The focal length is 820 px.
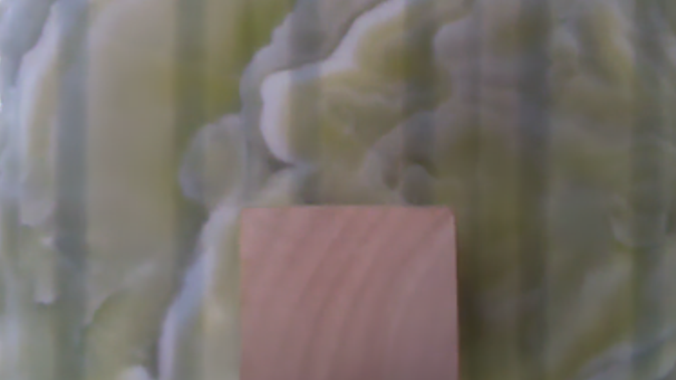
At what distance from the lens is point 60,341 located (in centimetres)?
28.9

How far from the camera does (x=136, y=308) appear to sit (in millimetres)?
288

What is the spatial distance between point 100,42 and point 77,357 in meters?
0.109

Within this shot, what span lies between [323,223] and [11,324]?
16.1cm

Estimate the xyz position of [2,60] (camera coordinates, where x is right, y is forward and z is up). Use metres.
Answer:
(-0.115, 0.290, 0.044)

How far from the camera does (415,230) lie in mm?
177

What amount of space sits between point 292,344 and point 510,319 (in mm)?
129

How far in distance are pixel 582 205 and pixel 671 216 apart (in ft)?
0.103

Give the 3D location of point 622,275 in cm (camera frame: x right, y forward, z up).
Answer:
(9.9, 28.1, -3.0)

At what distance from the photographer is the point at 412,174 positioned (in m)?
0.284

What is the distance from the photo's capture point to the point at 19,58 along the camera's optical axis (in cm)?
29.0

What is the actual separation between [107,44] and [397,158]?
0.352 feet

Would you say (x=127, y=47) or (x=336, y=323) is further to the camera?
(x=127, y=47)

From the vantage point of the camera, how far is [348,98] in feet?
0.936

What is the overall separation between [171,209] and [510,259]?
119 mm

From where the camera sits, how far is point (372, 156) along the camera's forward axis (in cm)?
28.5

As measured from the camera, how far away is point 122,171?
11.36 inches

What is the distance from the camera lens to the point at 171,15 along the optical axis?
11.34 inches

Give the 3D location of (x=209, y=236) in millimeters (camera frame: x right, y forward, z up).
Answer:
(-44, 287, -16)

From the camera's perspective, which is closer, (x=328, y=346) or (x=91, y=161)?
(x=328, y=346)

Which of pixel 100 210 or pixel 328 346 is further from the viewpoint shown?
pixel 100 210
